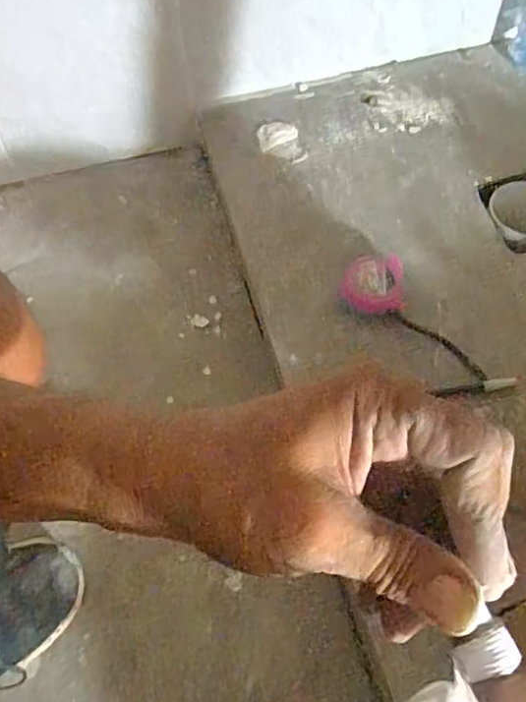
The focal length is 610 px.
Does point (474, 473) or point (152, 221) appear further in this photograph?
point (152, 221)

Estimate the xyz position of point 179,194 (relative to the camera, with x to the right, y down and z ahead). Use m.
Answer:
(-0.114, -0.215, 0.859)

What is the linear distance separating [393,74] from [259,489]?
0.813 metres

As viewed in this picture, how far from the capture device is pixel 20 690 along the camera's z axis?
0.594 meters

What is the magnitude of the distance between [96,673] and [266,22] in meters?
0.837

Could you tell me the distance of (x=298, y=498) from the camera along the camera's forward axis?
0.655ft

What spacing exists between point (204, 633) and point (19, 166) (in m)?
0.655

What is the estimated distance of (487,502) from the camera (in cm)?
20.5

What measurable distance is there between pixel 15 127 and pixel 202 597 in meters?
0.638

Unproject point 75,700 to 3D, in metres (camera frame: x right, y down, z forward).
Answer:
(-0.185, 0.347, 0.595)

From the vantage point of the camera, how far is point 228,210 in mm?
838

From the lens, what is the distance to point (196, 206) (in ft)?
2.786

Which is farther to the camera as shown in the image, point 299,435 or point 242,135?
point 242,135

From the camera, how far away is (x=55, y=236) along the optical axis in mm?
867

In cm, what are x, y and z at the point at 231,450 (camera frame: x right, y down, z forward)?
(-1.1, 3.6, 21.6)

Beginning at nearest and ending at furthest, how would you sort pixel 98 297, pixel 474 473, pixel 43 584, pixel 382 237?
1. pixel 474 473
2. pixel 43 584
3. pixel 382 237
4. pixel 98 297

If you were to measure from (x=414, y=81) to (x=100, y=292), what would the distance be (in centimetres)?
52.7

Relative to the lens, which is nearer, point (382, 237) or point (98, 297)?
point (382, 237)

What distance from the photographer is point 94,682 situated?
1.978ft

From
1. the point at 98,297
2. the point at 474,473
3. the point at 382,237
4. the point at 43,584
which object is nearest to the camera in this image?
the point at 474,473

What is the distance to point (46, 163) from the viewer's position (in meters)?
0.867

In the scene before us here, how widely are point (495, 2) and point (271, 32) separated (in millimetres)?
312

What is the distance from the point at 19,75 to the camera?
77.9 centimetres
